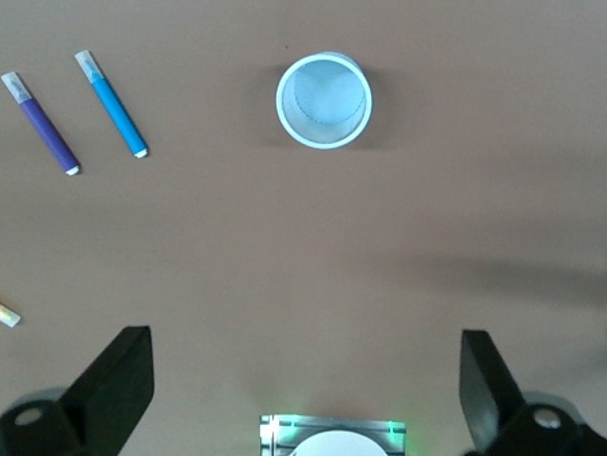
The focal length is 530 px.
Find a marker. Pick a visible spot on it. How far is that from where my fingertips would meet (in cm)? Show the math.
Where the fingertips would meet: pixel (312, 342), depth ≈ 16.4 cm
Marker: pixel (11, 80), depth ≈ 59.1 cm
Ahead = object depth - fingertip depth = 59.1 - 16.4 = 42.7 cm
Right of the fingertips ≈ -37.1 cm
Down from the fingertips ≈ -14.0 cm
Distance = sqrt(ahead^2 + right^2 + down^2) = sqrt(42.7^2 + (-37.1)^2 + (-14.0)^2) = 58.3 cm
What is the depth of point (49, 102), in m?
0.602
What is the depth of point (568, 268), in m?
0.638
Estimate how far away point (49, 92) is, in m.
0.599
